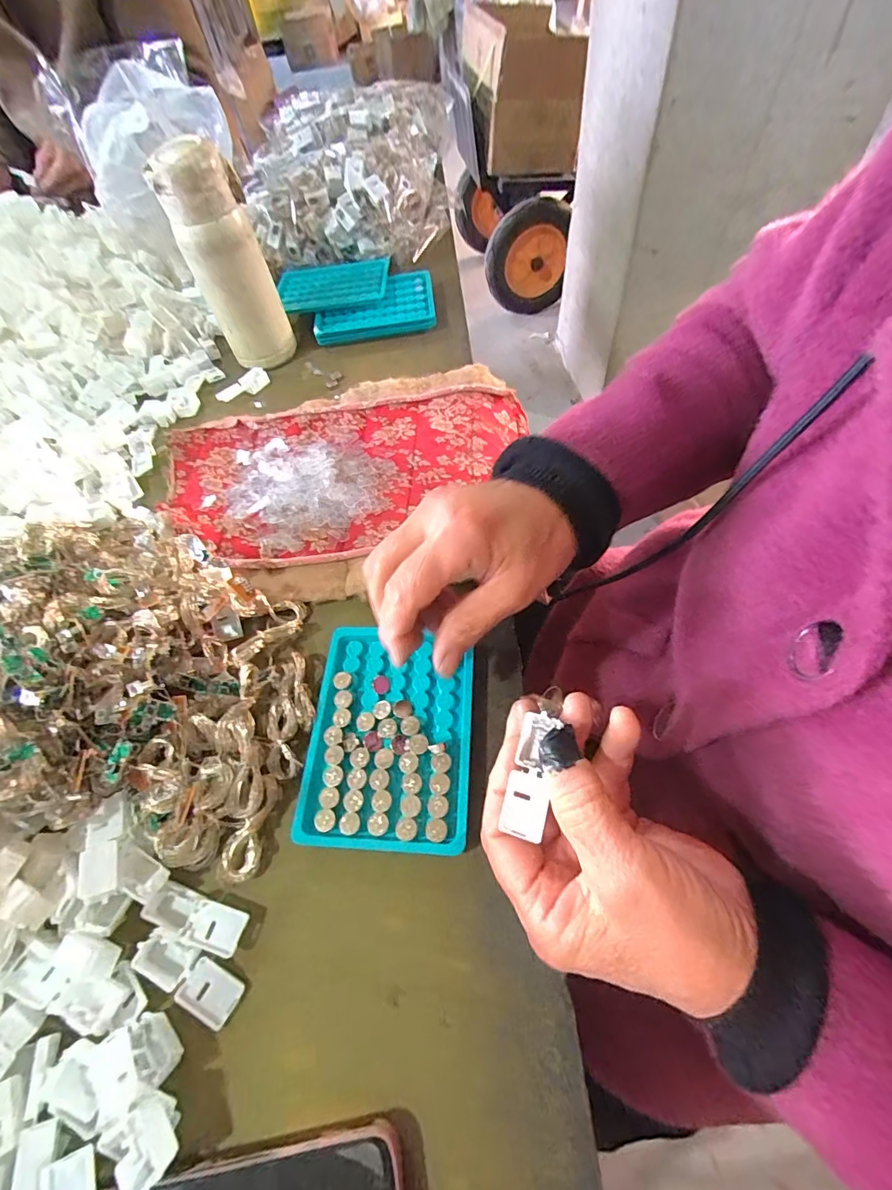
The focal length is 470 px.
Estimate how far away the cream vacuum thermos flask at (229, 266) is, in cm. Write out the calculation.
Endpoints: (174, 139), (279, 367)
Actual span: about 23.9 cm
Apparent span = sqrt((279 - 174)^2 + (367 - 139)^2) = 251 px
Depth = focal length * actual span / apparent span = 470 * 23.9 / 251 = 44.8 cm
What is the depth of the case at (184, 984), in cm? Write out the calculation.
Endpoints: (140, 943), (235, 1011)
Actual span: about 5.8 cm
Apparent span = sqrt((235 - 140)^2 + (1011 - 943)^2) = 117 px
Depth = focal length * actual span / apparent span = 470 * 5.8 / 117 = 23.3 cm
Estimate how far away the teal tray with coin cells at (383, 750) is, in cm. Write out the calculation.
Endpoints: (374, 628), (374, 851)
Actual span: about 13.5 cm
Apparent span = 851 - 628 = 223 px
Depth = focal length * actual span / apparent span = 470 * 13.5 / 223 = 28.5 cm
